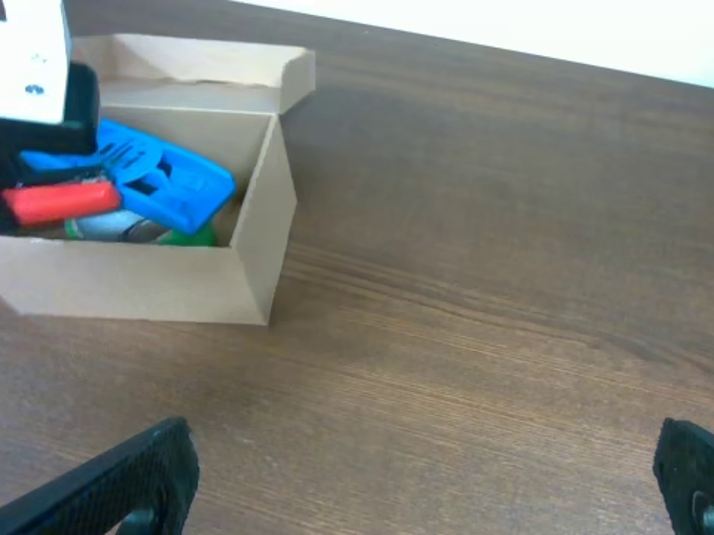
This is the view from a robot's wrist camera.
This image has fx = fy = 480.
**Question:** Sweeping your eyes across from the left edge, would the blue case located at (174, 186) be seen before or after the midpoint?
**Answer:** before

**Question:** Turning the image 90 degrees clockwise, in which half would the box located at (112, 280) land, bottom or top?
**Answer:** top

